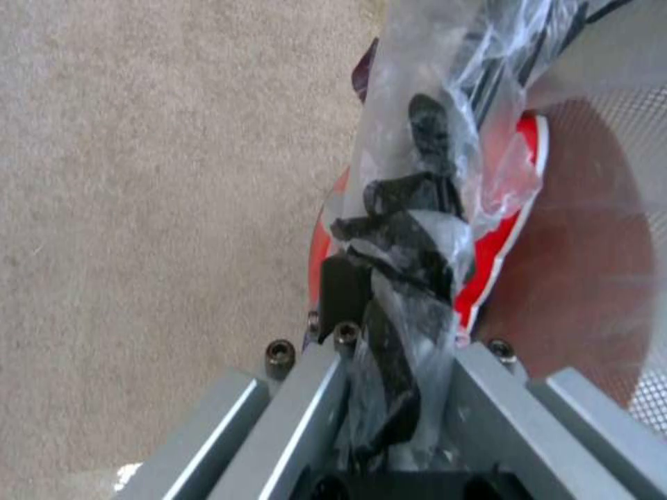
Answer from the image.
Q1. From the camera, how far is pixel (x=249, y=32)?
a) 487 mm
b) 974 mm
A1. a) 487 mm

Q2. From the camera, how far is pixel (x=184, y=23)?
a) 1219 mm
b) 749 mm
c) 460 mm
A2. c) 460 mm

Q3. From the camera, how far is pixel (x=353, y=55)?
a) 280 mm
b) 533 mm
c) 1924 mm
d) 1012 mm
A3. b) 533 mm

Q4. From the camera, how far is pixel (x=33, y=142)?
a) 737 mm
b) 191 mm
c) 98 mm
d) 376 mm
A4. d) 376 mm

Q5. From the camera, how far is pixel (x=174, y=411)?
a) 735 mm
b) 1509 mm
c) 358 mm
A5. c) 358 mm

